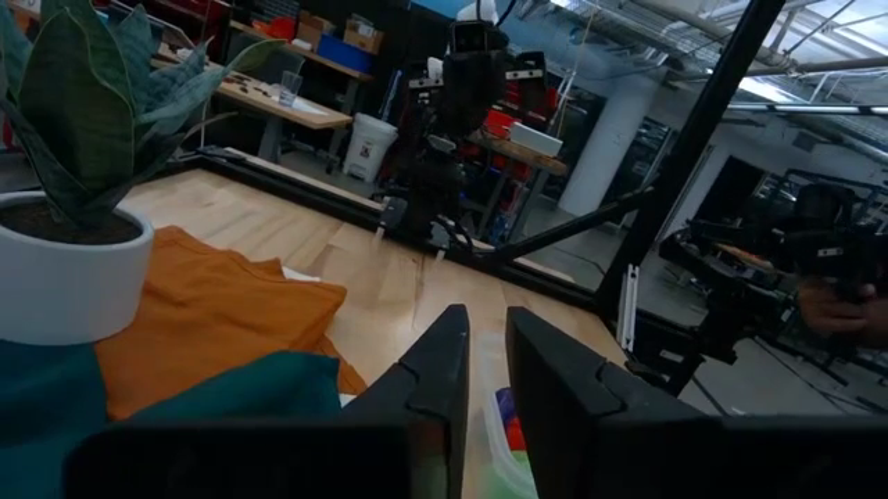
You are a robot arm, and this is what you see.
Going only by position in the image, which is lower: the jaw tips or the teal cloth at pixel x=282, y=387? the teal cloth at pixel x=282, y=387
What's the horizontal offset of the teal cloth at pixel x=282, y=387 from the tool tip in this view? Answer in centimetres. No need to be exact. left by 13 centimetres
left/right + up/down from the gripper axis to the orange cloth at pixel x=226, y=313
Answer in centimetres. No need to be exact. left by 20 centimetres / down by 12 centimetres
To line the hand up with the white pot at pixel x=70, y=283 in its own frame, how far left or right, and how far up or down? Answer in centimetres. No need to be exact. left by 26 centimetres / down by 6 centimetres
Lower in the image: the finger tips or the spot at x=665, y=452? the spot at x=665, y=452
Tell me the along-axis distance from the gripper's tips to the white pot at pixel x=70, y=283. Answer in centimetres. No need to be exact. 17 centimetres
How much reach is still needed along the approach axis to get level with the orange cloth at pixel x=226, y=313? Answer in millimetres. 242 millimetres
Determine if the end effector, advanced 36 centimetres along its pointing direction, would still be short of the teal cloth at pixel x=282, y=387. no
